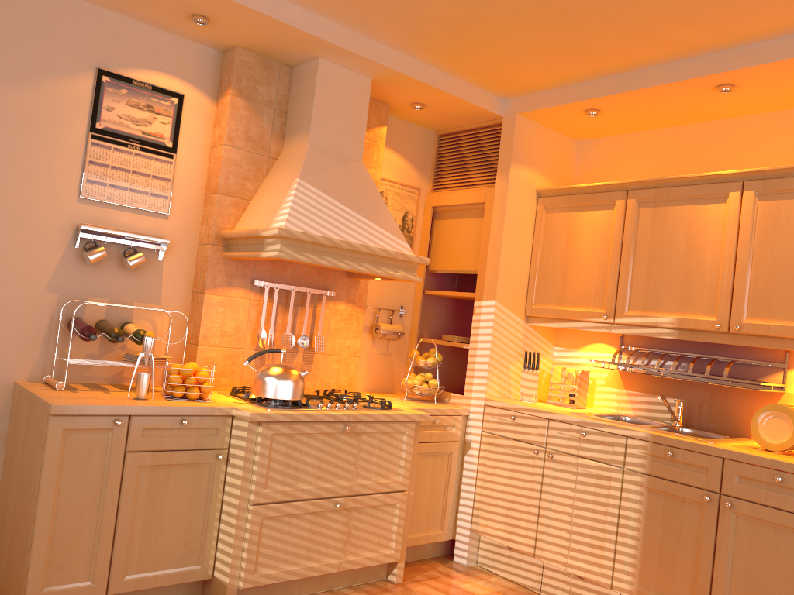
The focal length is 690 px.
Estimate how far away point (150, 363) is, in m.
3.183
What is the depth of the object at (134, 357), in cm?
319.0
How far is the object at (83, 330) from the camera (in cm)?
301.0
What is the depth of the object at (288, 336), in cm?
364.2
